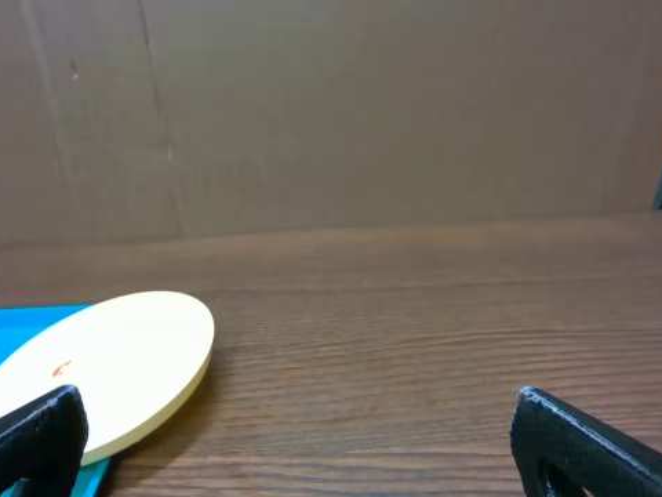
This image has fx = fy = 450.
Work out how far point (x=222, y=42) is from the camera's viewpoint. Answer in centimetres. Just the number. 52.2
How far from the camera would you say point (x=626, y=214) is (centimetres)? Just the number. 63.1
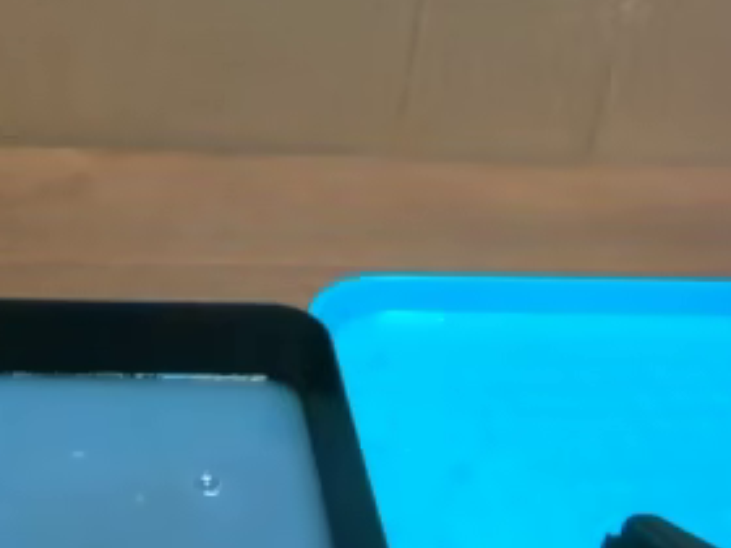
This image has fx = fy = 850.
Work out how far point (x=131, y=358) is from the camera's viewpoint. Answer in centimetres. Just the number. 36.3
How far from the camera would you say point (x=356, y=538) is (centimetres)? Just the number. 29.4
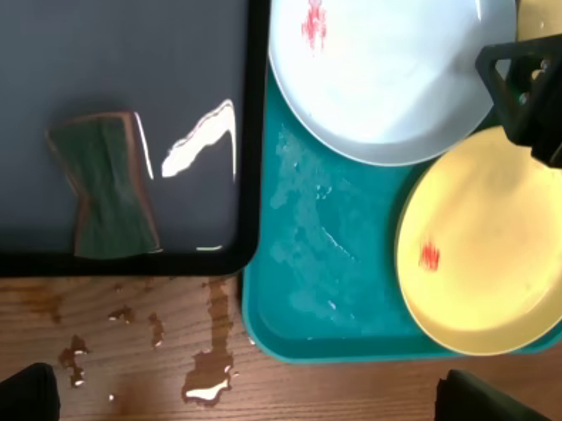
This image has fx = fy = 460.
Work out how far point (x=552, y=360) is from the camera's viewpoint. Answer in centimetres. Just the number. 43.1
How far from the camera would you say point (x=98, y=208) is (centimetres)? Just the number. 28.3
